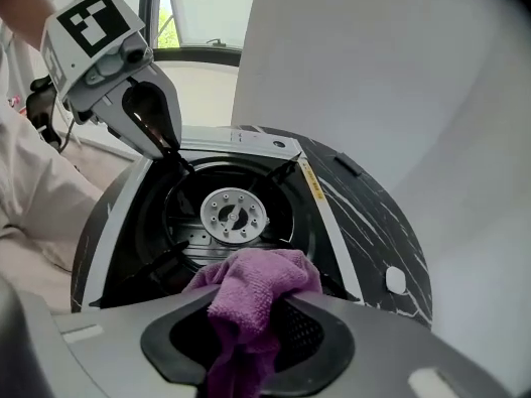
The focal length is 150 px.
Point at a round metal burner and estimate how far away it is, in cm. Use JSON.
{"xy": [233, 215], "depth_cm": 16.1}
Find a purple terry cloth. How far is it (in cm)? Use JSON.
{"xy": [251, 344], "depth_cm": 7.6}
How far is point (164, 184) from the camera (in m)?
0.160
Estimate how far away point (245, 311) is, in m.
0.068
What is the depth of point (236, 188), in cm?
17.1
